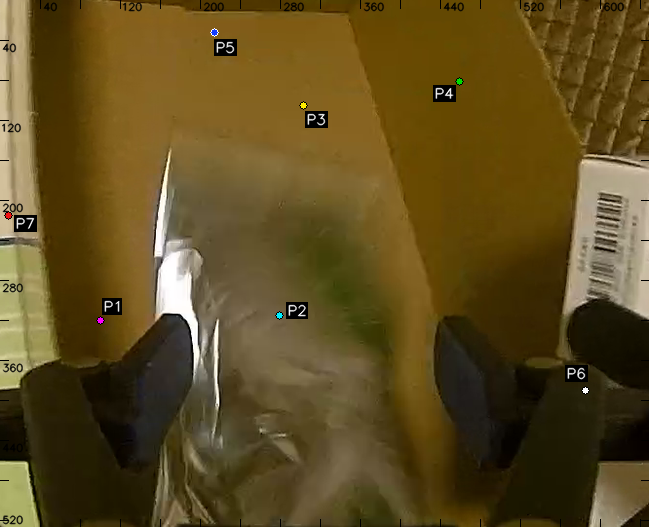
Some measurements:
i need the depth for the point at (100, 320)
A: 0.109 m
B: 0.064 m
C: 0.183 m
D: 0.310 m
D
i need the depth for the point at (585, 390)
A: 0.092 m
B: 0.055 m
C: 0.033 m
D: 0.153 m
A
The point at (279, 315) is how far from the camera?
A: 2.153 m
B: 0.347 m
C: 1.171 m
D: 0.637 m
B
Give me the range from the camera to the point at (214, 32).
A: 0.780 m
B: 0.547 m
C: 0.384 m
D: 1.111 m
C
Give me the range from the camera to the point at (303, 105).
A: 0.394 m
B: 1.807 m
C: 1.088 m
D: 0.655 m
A
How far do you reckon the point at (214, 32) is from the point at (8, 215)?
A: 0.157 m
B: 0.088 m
A
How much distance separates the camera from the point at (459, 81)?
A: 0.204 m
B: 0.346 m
B
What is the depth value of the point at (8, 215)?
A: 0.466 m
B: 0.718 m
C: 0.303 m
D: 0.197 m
C
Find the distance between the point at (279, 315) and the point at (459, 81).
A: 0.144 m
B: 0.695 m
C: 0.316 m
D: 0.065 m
A
